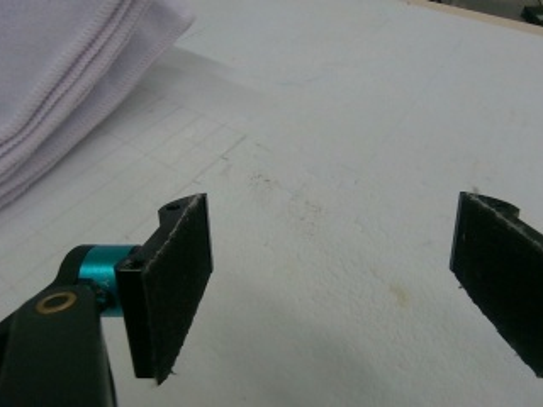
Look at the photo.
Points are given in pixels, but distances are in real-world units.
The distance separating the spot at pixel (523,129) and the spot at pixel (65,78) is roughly 28.1 cm.
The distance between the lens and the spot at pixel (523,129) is 23.1 cm.
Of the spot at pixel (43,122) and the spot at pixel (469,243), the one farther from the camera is the spot at pixel (43,122).
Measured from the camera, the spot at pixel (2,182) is 21.4 cm away.
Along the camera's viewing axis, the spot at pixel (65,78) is 21.0 cm out.
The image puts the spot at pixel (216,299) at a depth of 16.4 cm.
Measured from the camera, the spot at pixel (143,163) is 22.4 cm away.
